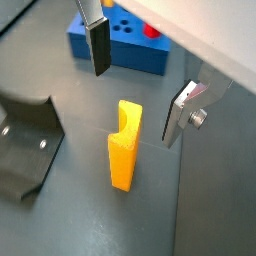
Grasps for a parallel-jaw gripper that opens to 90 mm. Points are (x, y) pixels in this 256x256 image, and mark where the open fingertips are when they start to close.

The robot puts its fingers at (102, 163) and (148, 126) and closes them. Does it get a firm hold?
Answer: Yes

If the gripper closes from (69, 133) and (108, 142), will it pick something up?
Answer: No

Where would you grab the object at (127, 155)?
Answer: [[117, 113], [135, 177]]

